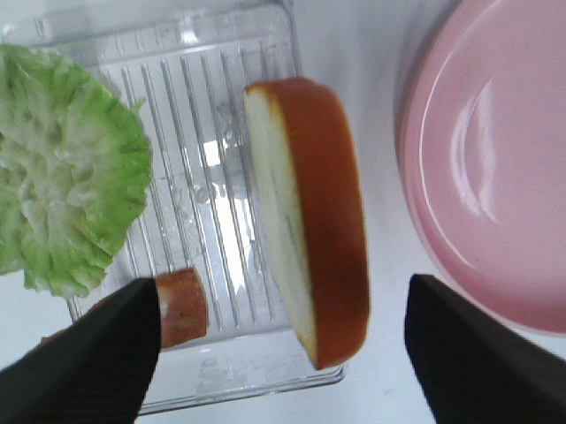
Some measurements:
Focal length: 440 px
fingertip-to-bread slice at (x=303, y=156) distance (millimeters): 42
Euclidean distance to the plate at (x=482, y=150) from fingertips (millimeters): 182
